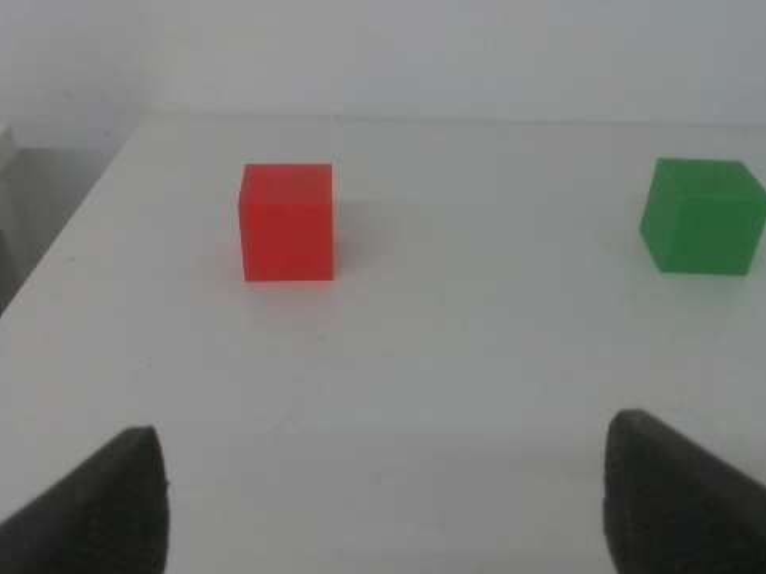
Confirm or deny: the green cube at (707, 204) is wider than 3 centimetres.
yes
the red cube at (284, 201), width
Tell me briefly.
About 4.8 centimetres across.
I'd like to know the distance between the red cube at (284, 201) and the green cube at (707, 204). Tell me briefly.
roughly 23.0 centimetres
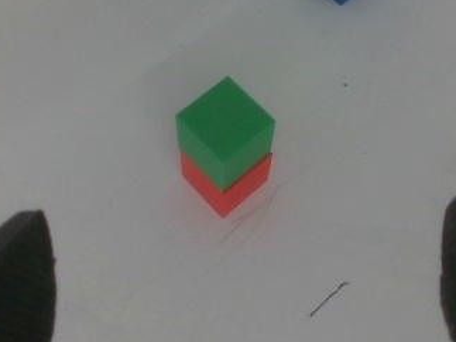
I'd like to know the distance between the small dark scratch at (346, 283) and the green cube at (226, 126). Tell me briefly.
roughly 16.3 centimetres
